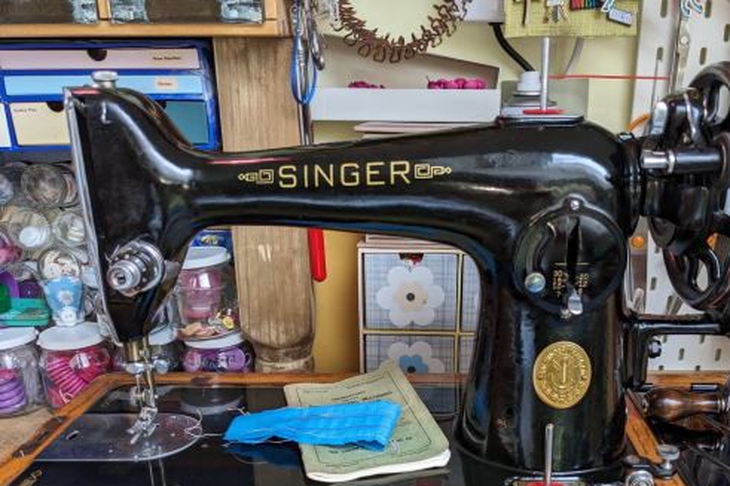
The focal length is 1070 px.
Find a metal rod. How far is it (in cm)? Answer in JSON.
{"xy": [544, 73], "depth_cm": 62.5}
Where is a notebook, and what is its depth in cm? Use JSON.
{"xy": [402, 442], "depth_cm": 61.4}
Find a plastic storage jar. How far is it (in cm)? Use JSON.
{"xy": [205, 296], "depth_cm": 92.6}
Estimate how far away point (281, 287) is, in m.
0.908
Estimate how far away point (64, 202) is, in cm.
91.3
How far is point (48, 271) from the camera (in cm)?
90.9
